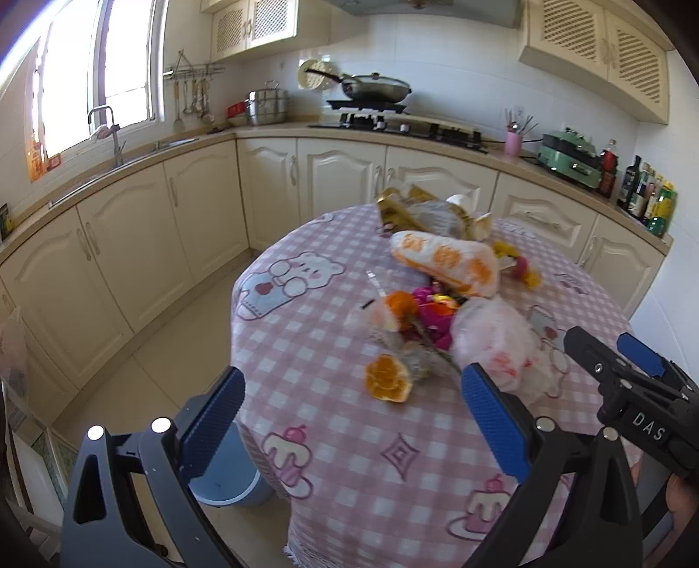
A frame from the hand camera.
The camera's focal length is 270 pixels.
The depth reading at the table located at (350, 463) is 5.9 inches.
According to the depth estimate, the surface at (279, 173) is 45.7 inches from the camera.
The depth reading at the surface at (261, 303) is 10.5 inches.
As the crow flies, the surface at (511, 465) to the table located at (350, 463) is 4.6 inches.
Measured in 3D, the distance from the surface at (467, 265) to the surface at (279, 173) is 45.6 inches.
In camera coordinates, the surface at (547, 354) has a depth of 8.8 inches.
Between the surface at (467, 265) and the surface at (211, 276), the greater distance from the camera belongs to the surface at (211, 276).
